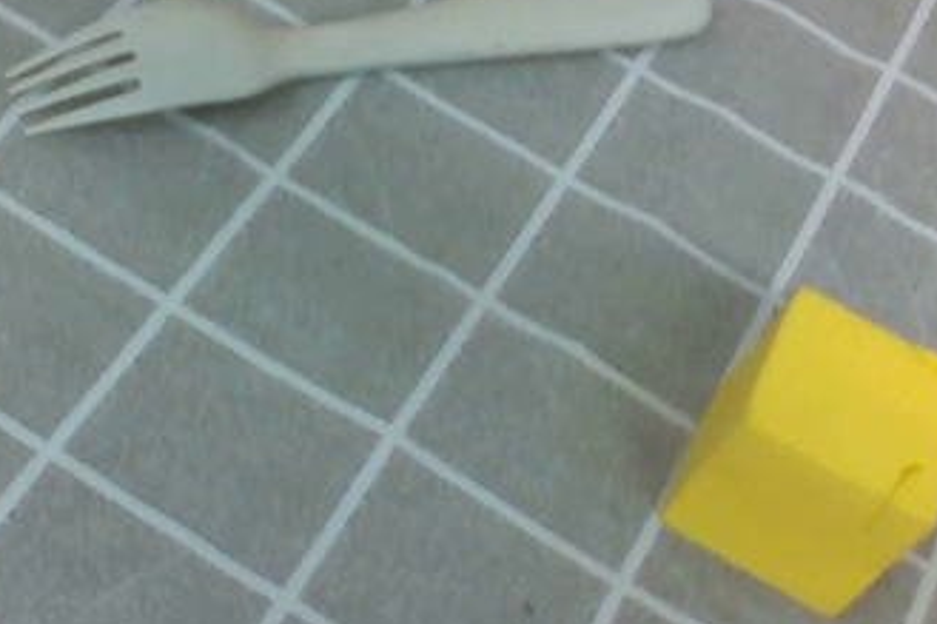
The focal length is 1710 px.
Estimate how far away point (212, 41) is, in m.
0.332
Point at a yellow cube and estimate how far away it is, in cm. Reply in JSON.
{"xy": [824, 448], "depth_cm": 28.4}
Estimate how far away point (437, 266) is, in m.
0.332
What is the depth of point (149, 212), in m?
0.326
